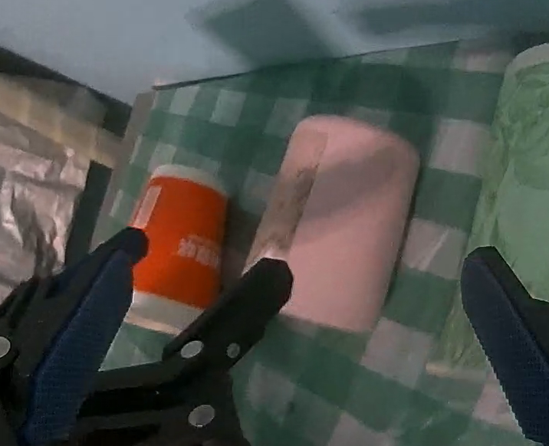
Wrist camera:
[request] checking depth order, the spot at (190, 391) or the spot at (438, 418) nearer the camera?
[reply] spot at (190, 391)
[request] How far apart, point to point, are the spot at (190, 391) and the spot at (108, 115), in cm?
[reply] 55
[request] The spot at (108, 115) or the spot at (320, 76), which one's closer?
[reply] spot at (320, 76)
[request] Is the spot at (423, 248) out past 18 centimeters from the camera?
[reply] Yes.
